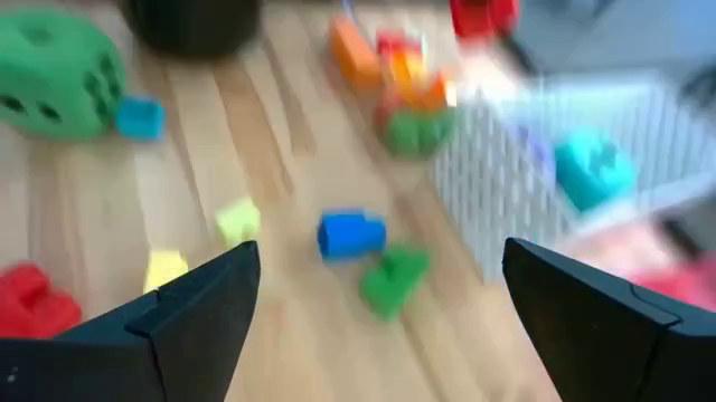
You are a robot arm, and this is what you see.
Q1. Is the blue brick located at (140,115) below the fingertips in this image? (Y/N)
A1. N

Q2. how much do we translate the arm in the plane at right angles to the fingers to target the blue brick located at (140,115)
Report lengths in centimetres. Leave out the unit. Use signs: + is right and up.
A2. [-21.1, +1.0]

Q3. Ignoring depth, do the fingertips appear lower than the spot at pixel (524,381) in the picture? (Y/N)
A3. N

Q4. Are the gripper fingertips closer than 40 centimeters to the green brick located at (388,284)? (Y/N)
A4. Y

